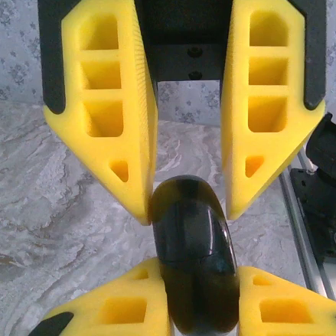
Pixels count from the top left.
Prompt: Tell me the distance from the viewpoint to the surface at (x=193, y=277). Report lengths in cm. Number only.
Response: 7.2

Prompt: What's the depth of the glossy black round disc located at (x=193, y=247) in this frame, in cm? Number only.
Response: 7.4

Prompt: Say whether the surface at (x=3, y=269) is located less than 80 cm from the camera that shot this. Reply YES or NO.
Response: YES.

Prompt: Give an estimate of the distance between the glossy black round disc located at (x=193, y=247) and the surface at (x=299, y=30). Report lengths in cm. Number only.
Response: 6.8

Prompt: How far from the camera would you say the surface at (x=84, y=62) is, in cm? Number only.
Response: 9.0

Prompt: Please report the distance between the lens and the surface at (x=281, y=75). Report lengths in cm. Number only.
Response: 8.8

